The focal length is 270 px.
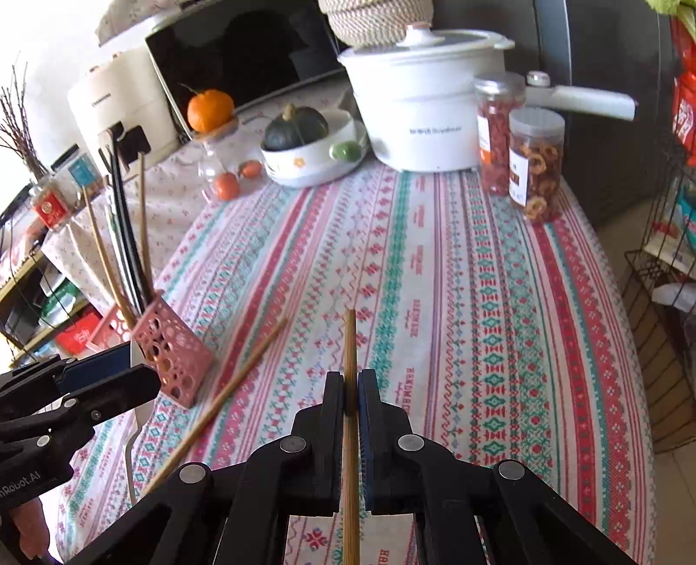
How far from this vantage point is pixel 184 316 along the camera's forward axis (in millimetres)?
369

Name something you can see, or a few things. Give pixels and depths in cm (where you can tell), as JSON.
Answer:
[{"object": "wooden chopstick", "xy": [350, 343]}, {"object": "holder", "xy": [169, 352], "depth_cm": 25.9}]

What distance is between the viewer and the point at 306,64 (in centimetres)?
53.3

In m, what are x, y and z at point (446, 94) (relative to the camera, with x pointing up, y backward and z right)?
(0.231, -0.311, 0.112)

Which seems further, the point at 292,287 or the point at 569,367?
the point at 292,287

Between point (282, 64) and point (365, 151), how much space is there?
29.1 centimetres

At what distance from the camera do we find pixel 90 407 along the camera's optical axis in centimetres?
10.1

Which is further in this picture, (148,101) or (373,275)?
(148,101)

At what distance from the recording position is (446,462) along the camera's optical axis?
70 millimetres

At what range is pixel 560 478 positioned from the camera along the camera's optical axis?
0.155 metres

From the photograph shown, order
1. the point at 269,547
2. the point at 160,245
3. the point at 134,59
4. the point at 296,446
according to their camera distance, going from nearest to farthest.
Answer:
1. the point at 269,547
2. the point at 296,446
3. the point at 134,59
4. the point at 160,245

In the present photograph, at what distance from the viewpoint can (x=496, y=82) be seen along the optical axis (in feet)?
0.845

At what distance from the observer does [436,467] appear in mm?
68

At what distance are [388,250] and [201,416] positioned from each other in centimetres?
26.1

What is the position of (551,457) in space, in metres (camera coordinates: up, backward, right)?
(-0.114, -0.168, 0.139)

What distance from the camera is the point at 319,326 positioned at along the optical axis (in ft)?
1.010

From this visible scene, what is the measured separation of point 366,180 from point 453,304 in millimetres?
257

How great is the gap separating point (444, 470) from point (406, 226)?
326mm
